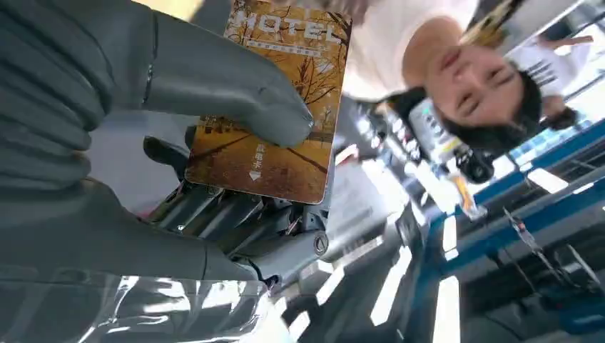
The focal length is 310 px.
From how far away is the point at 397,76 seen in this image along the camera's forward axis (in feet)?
2.407

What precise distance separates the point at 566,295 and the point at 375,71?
172.0 cm

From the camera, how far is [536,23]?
215.9cm

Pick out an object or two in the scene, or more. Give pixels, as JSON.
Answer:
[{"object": "card", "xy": [300, 168]}]

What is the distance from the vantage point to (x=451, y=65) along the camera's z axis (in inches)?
23.81

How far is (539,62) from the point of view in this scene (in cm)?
238.0

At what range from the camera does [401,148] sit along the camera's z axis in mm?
2018

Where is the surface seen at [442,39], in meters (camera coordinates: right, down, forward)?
(0.301, -0.289, 0.660)

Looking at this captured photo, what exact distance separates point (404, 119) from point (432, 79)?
4.454 feet

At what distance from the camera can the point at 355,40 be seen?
74.3cm

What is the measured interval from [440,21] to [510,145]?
1.034ft

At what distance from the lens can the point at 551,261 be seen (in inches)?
66.53

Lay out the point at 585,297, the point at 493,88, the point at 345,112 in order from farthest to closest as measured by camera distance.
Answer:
the point at 345,112
the point at 585,297
the point at 493,88

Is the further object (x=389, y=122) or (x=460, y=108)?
(x=389, y=122)

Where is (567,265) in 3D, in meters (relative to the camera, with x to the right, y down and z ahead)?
(1.369, 0.474, 1.581)

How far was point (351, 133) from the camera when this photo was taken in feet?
11.222

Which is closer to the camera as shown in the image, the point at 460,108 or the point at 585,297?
the point at 460,108

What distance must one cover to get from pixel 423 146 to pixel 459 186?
12.46 inches
